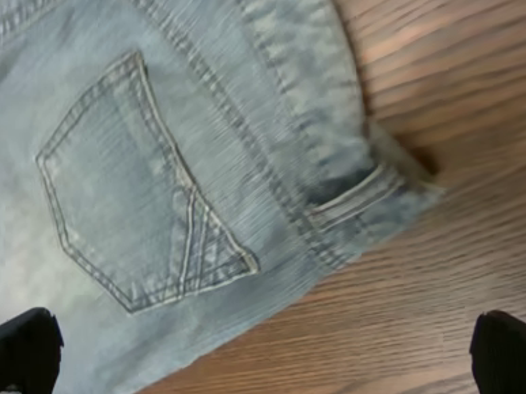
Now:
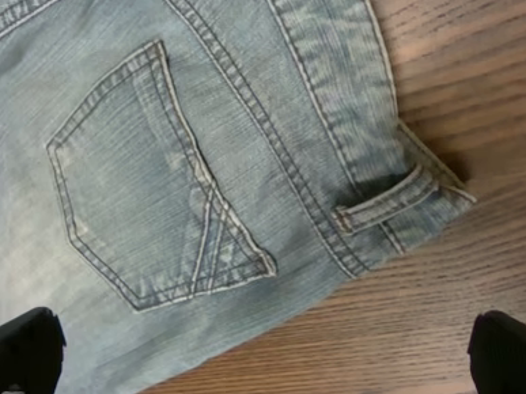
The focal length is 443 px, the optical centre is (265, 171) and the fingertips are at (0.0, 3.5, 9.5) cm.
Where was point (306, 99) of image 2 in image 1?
[277, 102]
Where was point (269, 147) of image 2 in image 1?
[245, 149]
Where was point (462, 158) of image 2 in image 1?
[432, 152]
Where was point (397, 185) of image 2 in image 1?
[363, 181]
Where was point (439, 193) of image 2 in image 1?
[406, 187]
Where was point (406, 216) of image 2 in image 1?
[375, 210]
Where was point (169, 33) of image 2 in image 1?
[146, 44]
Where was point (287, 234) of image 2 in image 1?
[266, 232]
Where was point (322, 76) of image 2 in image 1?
[291, 79]
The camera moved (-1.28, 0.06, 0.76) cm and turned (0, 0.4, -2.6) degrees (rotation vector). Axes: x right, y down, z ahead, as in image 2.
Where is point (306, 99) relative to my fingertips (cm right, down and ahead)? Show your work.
Same point in image 1: (277, 102)
Lens distortion: small
With the camera's turn undone = (277, 102) rotated by (0, -0.4, 2.6) degrees = (277, 103)
Shift in x = 277 − 306 = -29 px
Pixels from centre = 277 − 265 = 12 px
Depth = (focal length × move right − pixels from centre × move ahead) ÷ shift = (443 × (-1.28) − 12 × 0.76) ÷ (-29) = (-567.04 − 9.12) ÷ (-29) = -576.16 ÷ (-29) = 19.9 cm
Right of the camera = (x − centre x) × depth ÷ focal length = (306 − 265) × 19.9 ÷ 443 = 1.8 cm
Down from the camera = (y − centre y) × depth ÷ focal length = (99 − 171) × 19.9 ÷ 443 = -3.2 cm
From the fingertips = (right, down, depth) − fingertips = (1.8, -3.2, 19.9) − (0.0, 3.5, 9.5) = (1.8, -6.7, 10.4) cm
If I closed now, would that point be between the fingertips? no
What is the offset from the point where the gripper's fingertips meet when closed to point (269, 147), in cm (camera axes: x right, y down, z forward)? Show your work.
Same point in image 1: (245, 149)
Lens distortion: small
With the camera's turn undone = (245, 149) rotated by (0, -0.4, 2.6) degrees = (243, 148)
Shift in x = 243 − 269 = -26 px
Pixels from centre = 243 − 265 = -22 px
Depth = (focal length × move right − pixels from centre × move ahead) ÷ shift = (443 × (-1.28) − (-22) × 0.76) ÷ (-26) = (-567.04 − (-16.72)) ÷ (-26) = -550.32 ÷ (-26) = 21.2 cm
Right of the camera = (x − centre x) × depth ÷ focal length = (269 − 265) × 21.2 ÷ 443 = 0.2 cm
Down from the camera = (y − centre y) × depth ÷ focal length = (147 − 171) × 21.2 ÷ 443 = -1.1 cm
From the fingertips = (right, down, depth) − fingertips = (0.2, -1.1, 21.2) − (0.0, 3.5, 9.5) = (0.2, -4.6, 11.7) cm
If I closed now, would that point be between the fingertips? no
